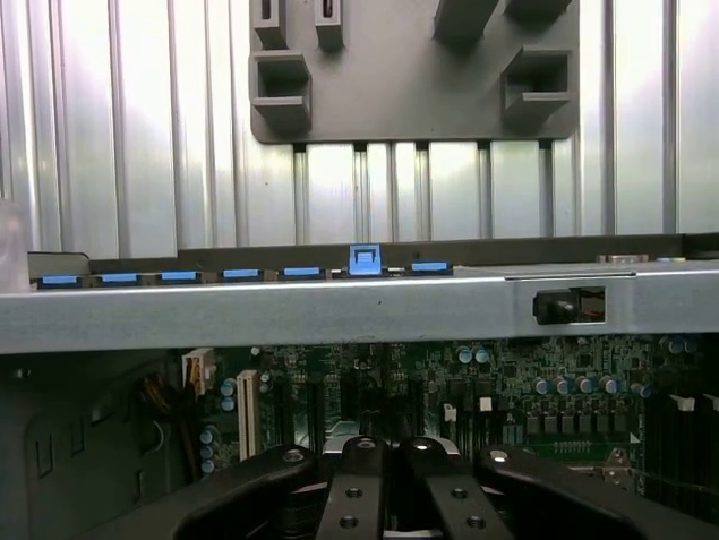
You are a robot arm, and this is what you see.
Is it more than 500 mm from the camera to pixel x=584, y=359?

no

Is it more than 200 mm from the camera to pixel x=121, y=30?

yes

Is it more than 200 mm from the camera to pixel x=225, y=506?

no

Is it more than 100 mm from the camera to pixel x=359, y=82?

yes

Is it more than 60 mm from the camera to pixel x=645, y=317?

yes

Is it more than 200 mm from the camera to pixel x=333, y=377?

yes

